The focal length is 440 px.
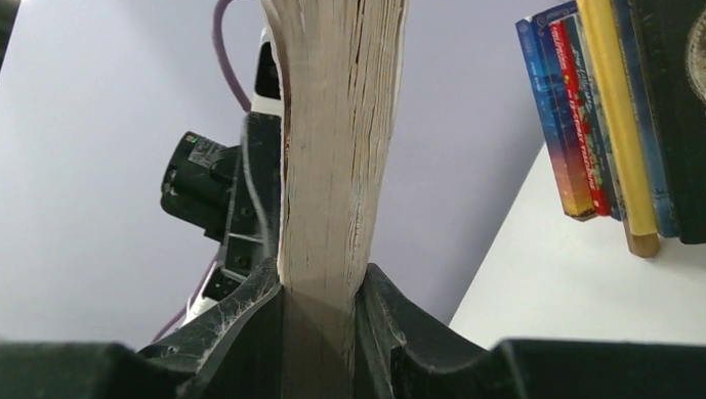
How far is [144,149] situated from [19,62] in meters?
0.249

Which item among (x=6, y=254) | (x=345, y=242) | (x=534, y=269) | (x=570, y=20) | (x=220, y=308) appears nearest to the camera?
(x=220, y=308)

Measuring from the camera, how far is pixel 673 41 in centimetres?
31.9

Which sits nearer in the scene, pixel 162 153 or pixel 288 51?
pixel 288 51

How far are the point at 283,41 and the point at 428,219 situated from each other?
79.1cm

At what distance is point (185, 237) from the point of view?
80.9cm

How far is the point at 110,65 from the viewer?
2.450 feet

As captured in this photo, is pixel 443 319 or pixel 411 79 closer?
pixel 411 79

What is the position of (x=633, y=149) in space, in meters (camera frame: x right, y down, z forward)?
(0.231, -0.041, 0.377)

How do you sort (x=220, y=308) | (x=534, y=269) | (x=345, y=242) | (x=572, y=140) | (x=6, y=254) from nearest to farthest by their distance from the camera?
(x=220, y=308) → (x=345, y=242) → (x=572, y=140) → (x=534, y=269) → (x=6, y=254)

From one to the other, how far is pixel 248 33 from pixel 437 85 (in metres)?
0.354

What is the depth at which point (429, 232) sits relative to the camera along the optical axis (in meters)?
0.880

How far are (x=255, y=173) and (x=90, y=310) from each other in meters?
0.730

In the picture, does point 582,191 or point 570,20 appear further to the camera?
point 582,191

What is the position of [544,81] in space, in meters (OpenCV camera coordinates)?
(0.185, -0.114, 0.440)

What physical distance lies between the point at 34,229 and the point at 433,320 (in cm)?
90.4

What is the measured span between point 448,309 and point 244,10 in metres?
0.691

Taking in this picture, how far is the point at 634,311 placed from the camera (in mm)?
509

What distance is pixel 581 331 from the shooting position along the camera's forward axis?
1.856 feet

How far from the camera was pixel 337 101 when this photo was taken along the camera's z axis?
0.359ft

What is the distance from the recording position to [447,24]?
2.699ft

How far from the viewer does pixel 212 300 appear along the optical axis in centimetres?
41.1

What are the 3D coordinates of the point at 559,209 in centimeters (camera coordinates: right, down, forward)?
(32.4, 1.6, 71.0)
